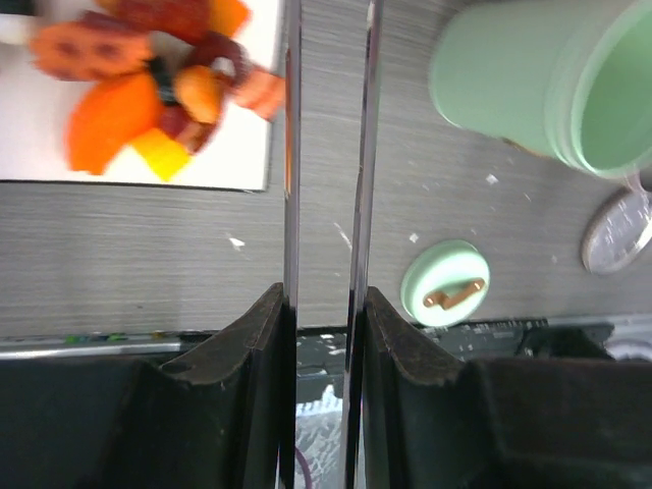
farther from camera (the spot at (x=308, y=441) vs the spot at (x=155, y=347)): The spot at (x=308, y=441).
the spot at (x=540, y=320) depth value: 23 inches.
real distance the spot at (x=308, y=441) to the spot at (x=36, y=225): 16 inches.
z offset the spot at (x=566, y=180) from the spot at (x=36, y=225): 7 inches.
